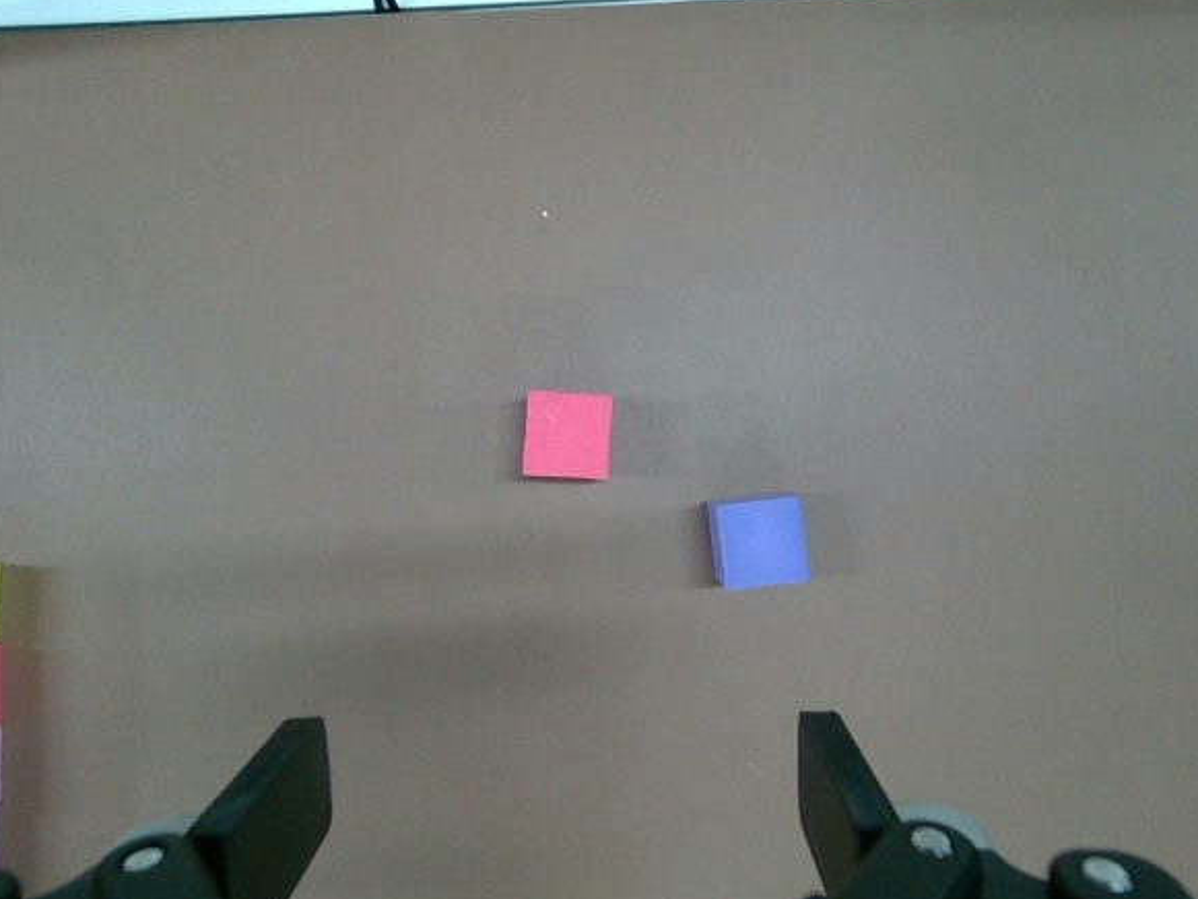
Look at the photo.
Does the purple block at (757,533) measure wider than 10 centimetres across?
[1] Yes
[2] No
[2] No
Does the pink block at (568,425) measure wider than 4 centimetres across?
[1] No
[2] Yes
[2] Yes
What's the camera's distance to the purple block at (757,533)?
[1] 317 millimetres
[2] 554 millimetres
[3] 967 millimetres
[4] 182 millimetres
[2] 554 millimetres
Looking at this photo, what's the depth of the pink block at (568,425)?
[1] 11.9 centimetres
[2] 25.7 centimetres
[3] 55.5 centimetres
[3] 55.5 centimetres
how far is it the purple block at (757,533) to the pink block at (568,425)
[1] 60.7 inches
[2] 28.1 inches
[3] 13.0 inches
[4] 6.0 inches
[4] 6.0 inches
